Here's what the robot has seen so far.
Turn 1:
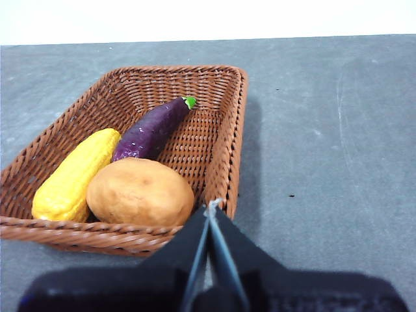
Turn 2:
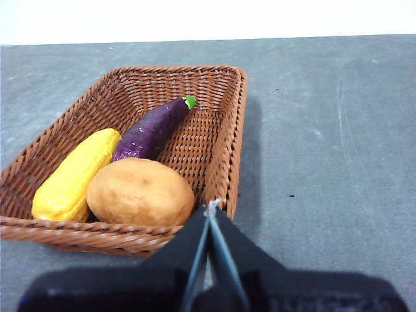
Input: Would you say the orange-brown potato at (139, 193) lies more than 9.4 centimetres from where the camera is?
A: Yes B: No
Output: A
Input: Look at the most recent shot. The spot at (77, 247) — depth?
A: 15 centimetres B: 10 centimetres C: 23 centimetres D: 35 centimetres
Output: C
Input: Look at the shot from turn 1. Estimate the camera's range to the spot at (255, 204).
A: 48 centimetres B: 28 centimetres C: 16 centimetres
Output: B
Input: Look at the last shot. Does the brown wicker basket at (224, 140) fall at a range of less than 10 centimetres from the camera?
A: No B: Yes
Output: A
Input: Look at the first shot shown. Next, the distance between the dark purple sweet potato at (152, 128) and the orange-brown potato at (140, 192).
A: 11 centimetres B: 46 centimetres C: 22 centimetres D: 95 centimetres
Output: A
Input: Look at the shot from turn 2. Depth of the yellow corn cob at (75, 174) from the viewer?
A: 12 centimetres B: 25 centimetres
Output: B
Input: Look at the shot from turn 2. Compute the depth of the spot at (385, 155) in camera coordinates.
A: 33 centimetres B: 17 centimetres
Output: A
